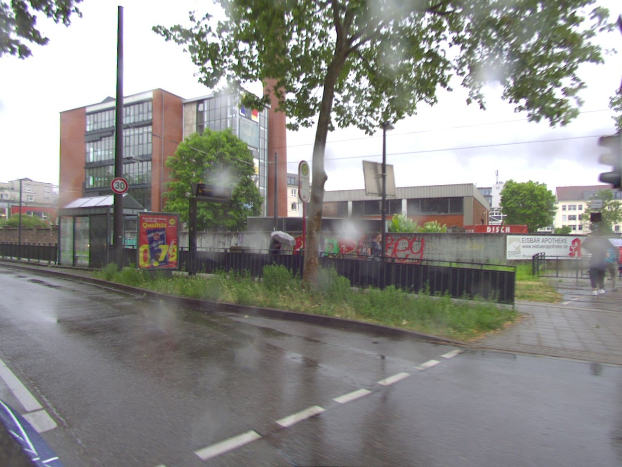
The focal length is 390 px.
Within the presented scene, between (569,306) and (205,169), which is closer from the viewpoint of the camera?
(569,306)

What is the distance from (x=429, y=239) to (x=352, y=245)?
4.15 m

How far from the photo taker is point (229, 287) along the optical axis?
10.5m

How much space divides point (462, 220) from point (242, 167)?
74.3 ft

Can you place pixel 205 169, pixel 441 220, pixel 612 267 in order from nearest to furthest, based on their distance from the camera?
pixel 612 267 < pixel 441 220 < pixel 205 169

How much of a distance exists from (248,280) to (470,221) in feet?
60.1

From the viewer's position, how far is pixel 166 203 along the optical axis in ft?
148

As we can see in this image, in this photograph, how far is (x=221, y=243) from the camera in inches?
1013

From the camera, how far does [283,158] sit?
51.3 metres

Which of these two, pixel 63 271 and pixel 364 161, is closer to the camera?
pixel 364 161

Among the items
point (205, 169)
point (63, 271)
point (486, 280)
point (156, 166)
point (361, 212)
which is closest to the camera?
point (486, 280)

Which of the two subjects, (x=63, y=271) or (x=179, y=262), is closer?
(x=179, y=262)

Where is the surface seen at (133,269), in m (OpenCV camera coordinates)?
(-5.70, 1.13, 12.76)

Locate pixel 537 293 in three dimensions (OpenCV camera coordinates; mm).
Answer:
(6836, 1756, 11465)

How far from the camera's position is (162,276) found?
12.6 m

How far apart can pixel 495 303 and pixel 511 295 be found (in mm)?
1105

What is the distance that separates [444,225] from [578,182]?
9.91m

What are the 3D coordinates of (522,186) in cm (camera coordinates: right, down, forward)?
(2554, -557, 4579)

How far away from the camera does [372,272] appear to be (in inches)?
397

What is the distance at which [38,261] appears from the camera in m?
21.6

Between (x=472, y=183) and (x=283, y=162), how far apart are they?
3106 centimetres

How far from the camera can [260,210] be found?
135 feet

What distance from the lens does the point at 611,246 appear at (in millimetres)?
11310
